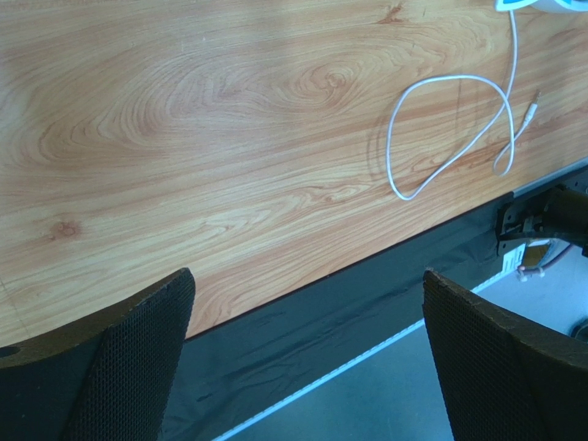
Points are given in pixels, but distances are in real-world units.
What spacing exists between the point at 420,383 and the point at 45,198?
48.5 centimetres

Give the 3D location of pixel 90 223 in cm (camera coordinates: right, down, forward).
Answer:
(-12.2, 0.2, 24.2)

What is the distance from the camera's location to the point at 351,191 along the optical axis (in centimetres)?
33.5

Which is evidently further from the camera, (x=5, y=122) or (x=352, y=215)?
(x=352, y=215)

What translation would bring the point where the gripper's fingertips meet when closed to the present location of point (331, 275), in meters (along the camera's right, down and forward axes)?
(0.030, 0.030, 0.214)

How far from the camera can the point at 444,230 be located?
1.380 ft

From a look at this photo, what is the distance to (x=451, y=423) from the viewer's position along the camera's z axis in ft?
0.374

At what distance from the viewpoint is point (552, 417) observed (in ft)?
0.217

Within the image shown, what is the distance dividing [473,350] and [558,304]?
2.308ft

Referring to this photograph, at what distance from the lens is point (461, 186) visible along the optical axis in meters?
0.407

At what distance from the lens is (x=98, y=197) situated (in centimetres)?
23.9

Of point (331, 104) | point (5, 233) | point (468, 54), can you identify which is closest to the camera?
point (5, 233)

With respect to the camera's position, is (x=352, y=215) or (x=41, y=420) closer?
(x=41, y=420)

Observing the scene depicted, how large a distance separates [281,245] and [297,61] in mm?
138

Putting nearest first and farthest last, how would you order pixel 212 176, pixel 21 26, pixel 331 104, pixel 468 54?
pixel 21 26 < pixel 212 176 < pixel 331 104 < pixel 468 54

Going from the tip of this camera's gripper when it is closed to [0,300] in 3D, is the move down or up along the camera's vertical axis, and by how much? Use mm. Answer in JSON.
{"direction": "down", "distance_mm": 26}

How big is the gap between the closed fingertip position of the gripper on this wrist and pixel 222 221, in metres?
0.149

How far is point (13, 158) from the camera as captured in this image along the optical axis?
21.1cm

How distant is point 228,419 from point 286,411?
0.066m

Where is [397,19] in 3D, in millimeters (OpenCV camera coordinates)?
(77, -149, 292)

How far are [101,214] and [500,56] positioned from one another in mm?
361

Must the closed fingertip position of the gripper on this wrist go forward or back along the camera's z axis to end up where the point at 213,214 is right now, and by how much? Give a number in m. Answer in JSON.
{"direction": "forward", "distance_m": 0.131}

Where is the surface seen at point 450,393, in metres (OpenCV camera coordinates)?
(0.046, 0.051, 0.114)

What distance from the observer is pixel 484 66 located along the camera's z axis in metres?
0.356

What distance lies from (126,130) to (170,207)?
0.056 meters

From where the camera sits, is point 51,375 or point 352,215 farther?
point 352,215

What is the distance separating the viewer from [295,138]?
288 millimetres
